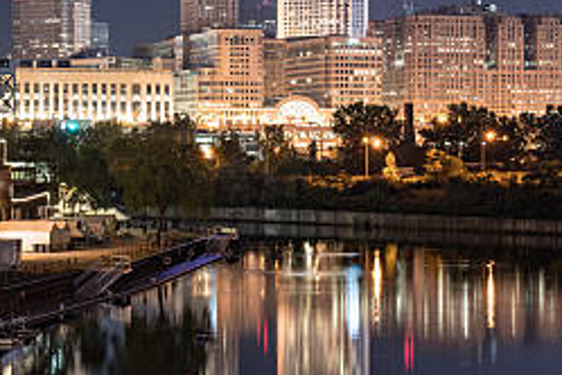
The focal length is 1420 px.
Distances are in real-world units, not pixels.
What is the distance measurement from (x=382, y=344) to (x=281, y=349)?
4.67m

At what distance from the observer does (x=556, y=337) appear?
2567 inches

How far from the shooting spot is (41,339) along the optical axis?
195 feet

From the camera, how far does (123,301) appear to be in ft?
239

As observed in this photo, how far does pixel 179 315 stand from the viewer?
2757 inches

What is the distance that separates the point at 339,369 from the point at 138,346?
8876 millimetres

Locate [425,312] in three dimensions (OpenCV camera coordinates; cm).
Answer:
(727, 631, 7272)

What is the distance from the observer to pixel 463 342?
209 ft

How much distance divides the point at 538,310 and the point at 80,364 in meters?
28.5

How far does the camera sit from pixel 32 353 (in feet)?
184

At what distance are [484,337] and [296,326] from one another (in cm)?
869

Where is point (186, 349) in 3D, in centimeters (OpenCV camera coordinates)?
(-399, 677, 5983)

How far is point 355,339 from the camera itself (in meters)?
63.5

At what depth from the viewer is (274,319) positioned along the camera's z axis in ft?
227

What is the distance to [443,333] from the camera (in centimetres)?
6616

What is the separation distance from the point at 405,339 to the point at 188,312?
1247 cm

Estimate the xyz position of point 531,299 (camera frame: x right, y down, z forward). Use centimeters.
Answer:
(1364, 608, 7893)
